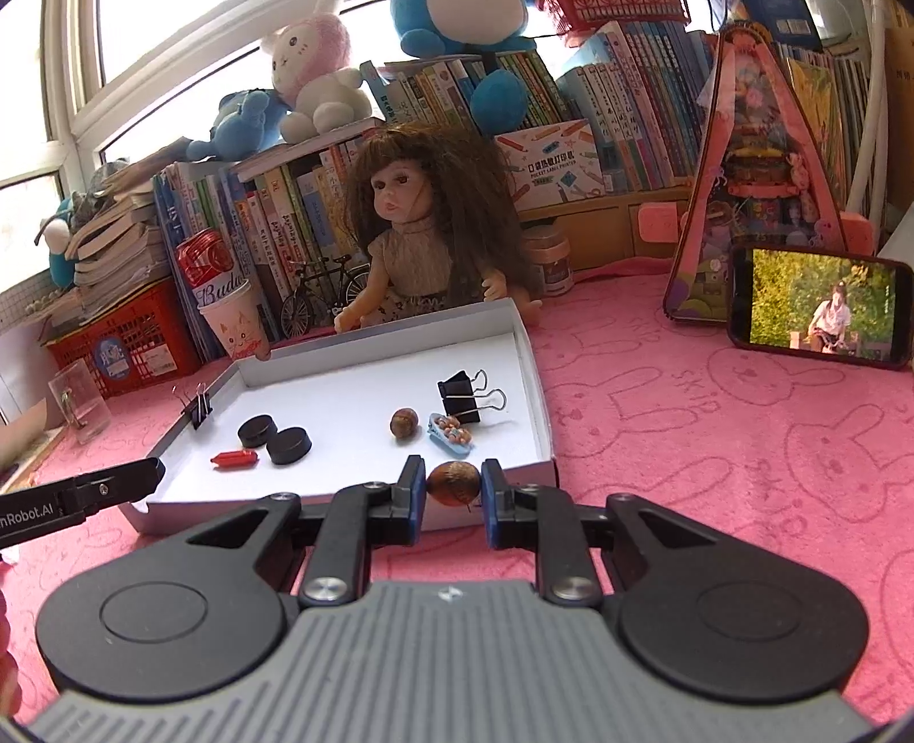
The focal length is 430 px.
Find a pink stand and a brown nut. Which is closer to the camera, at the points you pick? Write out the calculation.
Pink stand: at (754, 172), depth ≈ 24.6 cm
Brown nut: at (453, 483), depth ≈ 12.6 cm
Compare the depths: 12.6 < 24.6
Closer: brown nut
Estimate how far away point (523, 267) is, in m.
0.432
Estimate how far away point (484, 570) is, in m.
0.179
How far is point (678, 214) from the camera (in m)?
0.325
